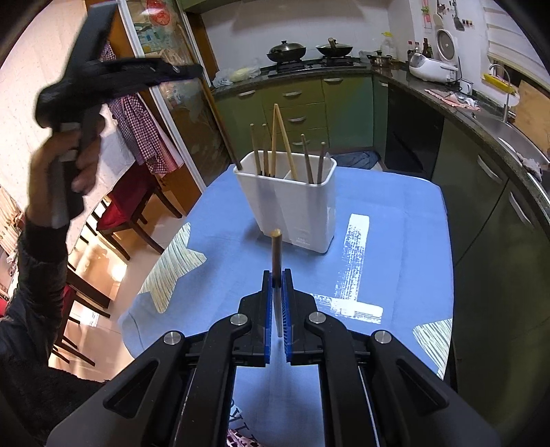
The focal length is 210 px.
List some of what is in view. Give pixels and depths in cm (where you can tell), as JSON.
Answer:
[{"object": "white utensil holder", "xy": [292, 206], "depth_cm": 29.7}, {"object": "pale chopstick", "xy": [276, 254]}]

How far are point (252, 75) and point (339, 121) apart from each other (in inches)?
32.28

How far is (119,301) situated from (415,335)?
6.114 ft

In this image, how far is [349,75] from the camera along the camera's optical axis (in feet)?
3.863

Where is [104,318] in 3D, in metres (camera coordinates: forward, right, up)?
(1.196, -1.377, -0.751)

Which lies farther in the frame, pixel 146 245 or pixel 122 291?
pixel 146 245

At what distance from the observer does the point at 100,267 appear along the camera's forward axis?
5.296ft

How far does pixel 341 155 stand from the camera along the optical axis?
1.745m

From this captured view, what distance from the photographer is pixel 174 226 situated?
5.481ft

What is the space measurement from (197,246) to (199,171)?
1.025 metres

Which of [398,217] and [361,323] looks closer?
[361,323]

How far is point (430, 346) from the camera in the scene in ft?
0.681

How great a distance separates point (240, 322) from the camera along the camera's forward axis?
0.078m

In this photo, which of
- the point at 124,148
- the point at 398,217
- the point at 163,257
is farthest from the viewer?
the point at 124,148

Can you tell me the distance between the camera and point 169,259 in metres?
0.439

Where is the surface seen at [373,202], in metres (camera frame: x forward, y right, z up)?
(0.411, 0.211, 0.051)

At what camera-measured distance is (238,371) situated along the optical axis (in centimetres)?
26.0

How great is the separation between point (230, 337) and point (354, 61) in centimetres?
203.9
